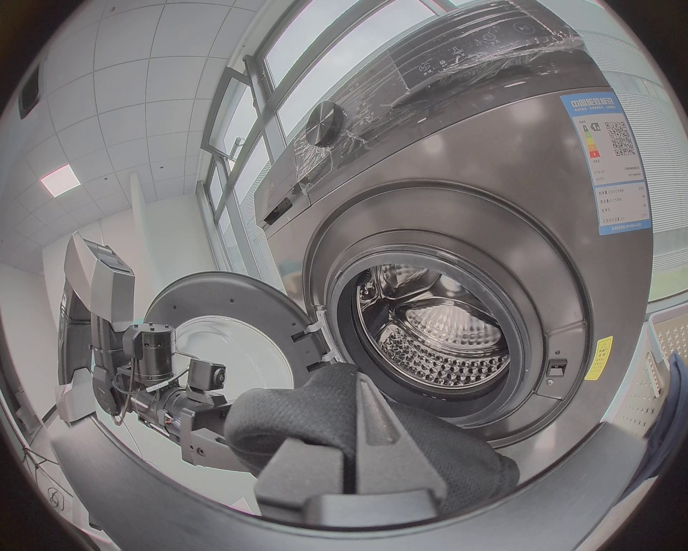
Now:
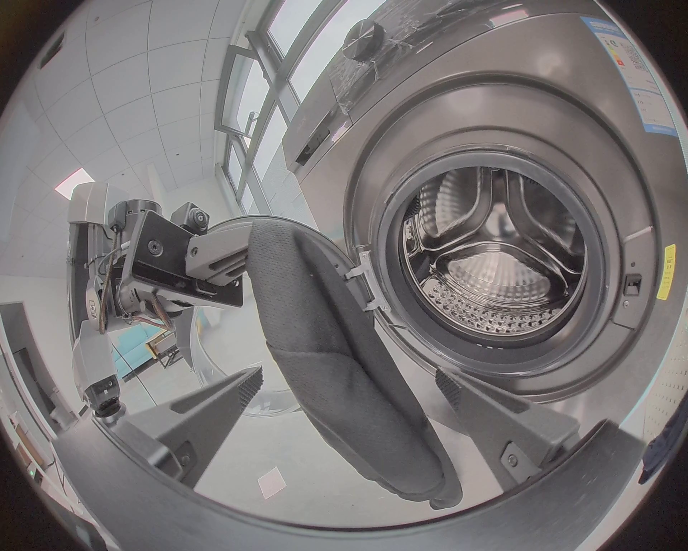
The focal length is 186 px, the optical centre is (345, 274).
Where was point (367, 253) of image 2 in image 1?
[323, 312]
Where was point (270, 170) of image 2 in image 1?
[249, 196]
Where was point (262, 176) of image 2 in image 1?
[241, 200]
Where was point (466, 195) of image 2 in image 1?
hidden
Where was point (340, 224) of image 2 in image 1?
[301, 283]
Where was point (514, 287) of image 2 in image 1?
[468, 333]
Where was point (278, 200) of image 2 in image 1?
[254, 226]
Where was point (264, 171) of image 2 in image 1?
[243, 196]
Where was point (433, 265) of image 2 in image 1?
[393, 312]
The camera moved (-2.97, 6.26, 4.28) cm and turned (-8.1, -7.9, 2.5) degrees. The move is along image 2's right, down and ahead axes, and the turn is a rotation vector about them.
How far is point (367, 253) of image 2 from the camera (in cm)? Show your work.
In image 1: (323, 312)
Lens distortion: small
Corrected for the turn = (323, 312) rotated by (8.1, 7.9, -2.5) degrees = (350, 285)
Parallax in y = 285 - 253 = 32 px
Pixels from centre = 285 - 274 = 11 px
Depth = (focal length * move down - pixels from centre * move ahead) / parallax = (186 * 6.26 - 11 * 4.28) / 32 = (1164.36 - 47.08) / 32 = 1117.28 / 32 = 34.9 cm
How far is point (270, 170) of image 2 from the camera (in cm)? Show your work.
In image 1: (249, 196)
Lens distortion: too large to triangulate
Depth ≈ 201.7 cm
